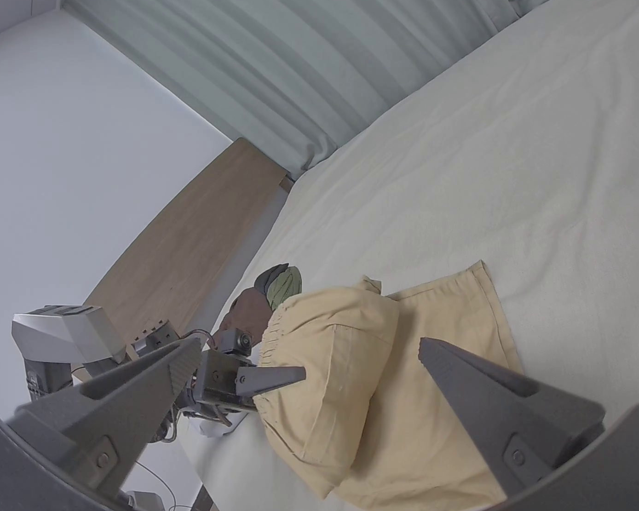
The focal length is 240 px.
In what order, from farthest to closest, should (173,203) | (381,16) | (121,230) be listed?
(173,203) → (121,230) → (381,16)

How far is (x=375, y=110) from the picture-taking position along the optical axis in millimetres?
1047

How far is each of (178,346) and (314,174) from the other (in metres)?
1.259

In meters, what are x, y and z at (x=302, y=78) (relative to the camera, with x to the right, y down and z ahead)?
(-0.078, -0.895, 1.016)

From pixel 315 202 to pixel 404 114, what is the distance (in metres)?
0.501

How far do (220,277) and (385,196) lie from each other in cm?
83.4

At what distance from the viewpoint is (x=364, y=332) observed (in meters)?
0.232

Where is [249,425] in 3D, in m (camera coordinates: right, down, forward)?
(-0.133, 0.340, 0.414)

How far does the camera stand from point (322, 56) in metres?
0.883

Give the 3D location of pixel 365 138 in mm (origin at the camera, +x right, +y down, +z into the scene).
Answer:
(216, -525, 991)

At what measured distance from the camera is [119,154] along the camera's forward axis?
0.915m

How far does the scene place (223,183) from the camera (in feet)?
3.957

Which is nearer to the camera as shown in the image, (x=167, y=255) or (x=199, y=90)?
(x=167, y=255)

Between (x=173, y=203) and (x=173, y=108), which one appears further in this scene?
(x=173, y=108)

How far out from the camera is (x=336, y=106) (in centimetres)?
109.1

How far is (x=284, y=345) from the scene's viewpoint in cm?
22.7

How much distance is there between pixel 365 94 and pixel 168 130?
1129mm

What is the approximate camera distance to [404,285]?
357 millimetres

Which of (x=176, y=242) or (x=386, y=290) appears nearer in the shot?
(x=386, y=290)

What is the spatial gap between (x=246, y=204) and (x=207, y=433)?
1082 millimetres

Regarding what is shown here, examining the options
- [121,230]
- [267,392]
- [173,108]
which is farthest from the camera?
[173,108]

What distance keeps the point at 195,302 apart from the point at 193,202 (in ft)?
1.618

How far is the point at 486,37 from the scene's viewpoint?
0.617 metres
